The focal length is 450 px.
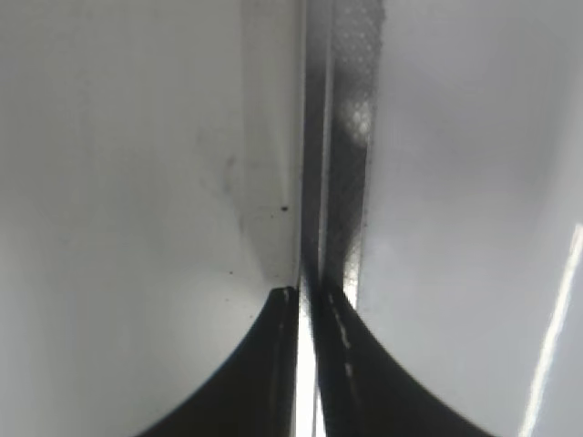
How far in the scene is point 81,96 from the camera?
110 millimetres

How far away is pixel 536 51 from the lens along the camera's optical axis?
11.2 centimetres

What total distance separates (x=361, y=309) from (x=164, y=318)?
2.32 inches

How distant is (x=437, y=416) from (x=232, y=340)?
8.5 centimetres

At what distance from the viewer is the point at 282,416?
0.07m

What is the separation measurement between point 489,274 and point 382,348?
0.06m

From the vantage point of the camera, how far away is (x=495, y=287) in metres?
0.14

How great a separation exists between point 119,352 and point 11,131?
0.07 metres

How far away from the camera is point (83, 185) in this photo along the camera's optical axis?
4.63 inches

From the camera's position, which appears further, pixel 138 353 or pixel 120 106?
pixel 138 353

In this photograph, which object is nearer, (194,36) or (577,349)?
(194,36)

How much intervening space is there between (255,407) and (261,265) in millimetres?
63

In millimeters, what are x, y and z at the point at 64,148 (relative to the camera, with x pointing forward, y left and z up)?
(115, 58, 14)

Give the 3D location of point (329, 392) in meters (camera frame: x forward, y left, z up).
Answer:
(0.090, -0.007, -0.038)

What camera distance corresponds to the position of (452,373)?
5.76 inches

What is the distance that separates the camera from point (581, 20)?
0.11 metres

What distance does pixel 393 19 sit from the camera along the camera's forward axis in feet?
0.35

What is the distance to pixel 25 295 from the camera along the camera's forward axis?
0.13 meters

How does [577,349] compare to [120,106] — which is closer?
[120,106]

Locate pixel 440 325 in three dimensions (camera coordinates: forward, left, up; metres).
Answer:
(0.139, -0.046, -0.038)

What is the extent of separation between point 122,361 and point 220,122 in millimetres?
83
